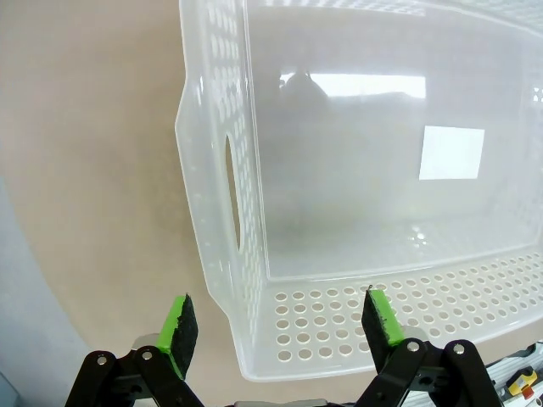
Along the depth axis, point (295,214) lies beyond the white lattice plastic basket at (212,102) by 98 mm.
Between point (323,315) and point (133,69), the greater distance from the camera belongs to point (323,315).
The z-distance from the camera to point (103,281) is 222 mm.
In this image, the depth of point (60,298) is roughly 233 mm.
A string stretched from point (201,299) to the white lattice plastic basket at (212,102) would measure 173 mm.
